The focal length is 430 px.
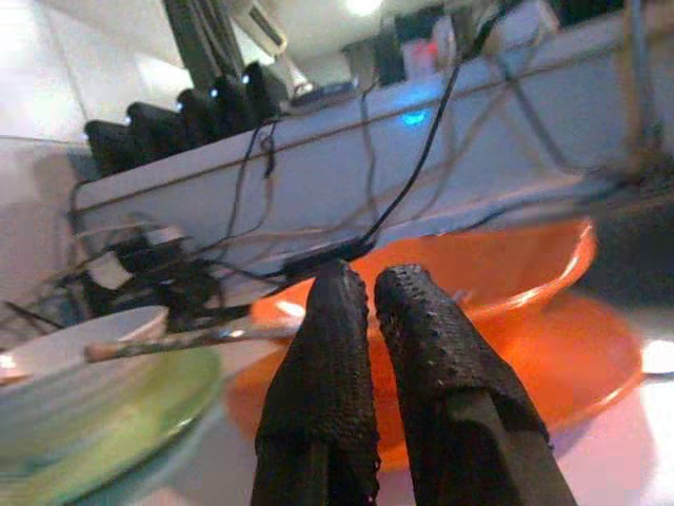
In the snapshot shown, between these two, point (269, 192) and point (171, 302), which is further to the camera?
point (269, 192)

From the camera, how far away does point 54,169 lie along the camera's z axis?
69.6 centimetres

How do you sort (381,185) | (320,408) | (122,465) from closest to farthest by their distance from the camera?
1. (320,408)
2. (122,465)
3. (381,185)

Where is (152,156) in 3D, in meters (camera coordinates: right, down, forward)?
(-0.305, -0.162, 0.694)

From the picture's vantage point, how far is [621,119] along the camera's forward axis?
570 mm

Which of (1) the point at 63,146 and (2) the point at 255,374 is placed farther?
(1) the point at 63,146

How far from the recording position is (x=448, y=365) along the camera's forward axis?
6.4 cm

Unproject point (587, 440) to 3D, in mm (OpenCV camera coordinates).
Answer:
(98, 73, 169)

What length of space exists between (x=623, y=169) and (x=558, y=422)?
54.0 cm

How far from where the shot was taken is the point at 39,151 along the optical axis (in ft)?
2.227

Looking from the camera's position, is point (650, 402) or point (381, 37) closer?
point (650, 402)

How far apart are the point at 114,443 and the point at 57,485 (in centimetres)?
3.2

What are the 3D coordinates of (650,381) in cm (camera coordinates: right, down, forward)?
(13.9, 5.6, 19.1)

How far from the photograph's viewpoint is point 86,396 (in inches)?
9.94

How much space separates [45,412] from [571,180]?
2.072 feet

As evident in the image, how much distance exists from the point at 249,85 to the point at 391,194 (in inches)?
11.03

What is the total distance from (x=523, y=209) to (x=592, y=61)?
0.679ft

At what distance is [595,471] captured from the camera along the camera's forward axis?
15.5 centimetres

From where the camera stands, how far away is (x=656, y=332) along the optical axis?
22.5cm

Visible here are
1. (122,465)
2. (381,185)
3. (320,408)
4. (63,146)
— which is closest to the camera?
(320,408)

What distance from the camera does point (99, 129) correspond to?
2.323ft

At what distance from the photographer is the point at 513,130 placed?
0.593m
